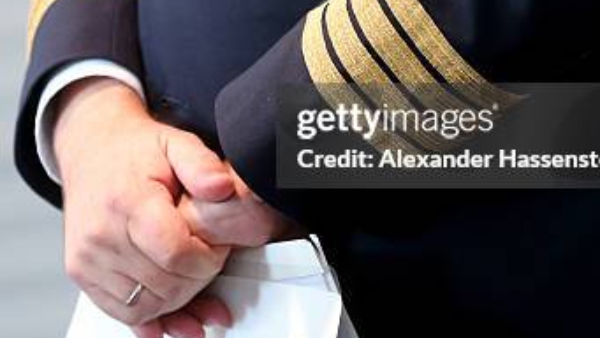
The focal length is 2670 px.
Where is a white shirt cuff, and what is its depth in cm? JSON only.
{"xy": [51, 102], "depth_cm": 185.9}
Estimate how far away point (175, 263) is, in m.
1.674
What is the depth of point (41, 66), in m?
1.848
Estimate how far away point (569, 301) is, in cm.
167.2
